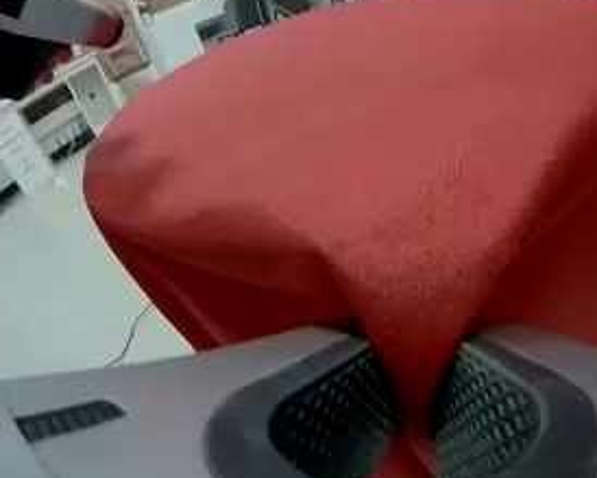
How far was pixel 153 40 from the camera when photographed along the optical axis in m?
2.851

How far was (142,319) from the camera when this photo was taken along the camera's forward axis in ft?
3.756

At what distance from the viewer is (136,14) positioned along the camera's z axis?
2.845 m

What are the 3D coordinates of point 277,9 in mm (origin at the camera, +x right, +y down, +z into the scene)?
(-214, -1346, 1746)

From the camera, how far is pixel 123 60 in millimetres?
3063

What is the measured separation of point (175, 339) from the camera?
1026mm

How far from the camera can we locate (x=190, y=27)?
113.50 inches

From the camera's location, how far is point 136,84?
3080 millimetres

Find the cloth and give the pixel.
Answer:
(419, 149)

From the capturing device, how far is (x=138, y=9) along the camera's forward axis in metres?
2.856
